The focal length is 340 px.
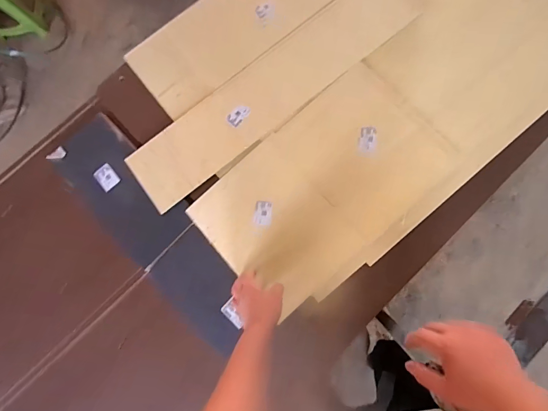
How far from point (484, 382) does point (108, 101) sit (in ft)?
3.237

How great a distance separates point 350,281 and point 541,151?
1.378 m

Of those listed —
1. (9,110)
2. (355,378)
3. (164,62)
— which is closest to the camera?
(164,62)

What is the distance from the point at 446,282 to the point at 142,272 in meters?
1.106

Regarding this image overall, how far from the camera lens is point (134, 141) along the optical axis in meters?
0.889

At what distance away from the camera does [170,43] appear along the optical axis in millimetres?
876

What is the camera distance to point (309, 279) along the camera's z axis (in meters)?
0.752

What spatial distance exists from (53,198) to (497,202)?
5.109 feet

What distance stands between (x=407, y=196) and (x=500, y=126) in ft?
0.924

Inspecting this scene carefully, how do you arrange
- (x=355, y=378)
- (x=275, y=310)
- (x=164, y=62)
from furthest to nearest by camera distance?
(x=355, y=378)
(x=164, y=62)
(x=275, y=310)

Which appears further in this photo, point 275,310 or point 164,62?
point 164,62

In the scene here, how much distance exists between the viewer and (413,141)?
0.749 metres

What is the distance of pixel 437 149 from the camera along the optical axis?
74.4 centimetres

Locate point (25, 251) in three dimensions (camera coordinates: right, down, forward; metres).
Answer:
(-0.599, 0.112, 0.935)

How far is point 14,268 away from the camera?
0.933 metres

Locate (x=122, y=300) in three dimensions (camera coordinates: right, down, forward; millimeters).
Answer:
(-342, 217, 850)

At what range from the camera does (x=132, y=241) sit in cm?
89.6

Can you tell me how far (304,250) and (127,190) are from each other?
0.461m

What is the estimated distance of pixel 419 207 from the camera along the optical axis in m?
0.718

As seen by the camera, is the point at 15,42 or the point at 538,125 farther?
the point at 15,42

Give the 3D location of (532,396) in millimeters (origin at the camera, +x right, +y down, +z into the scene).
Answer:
(274, 203, 337)

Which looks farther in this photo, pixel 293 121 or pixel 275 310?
pixel 293 121

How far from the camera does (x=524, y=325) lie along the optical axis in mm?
433
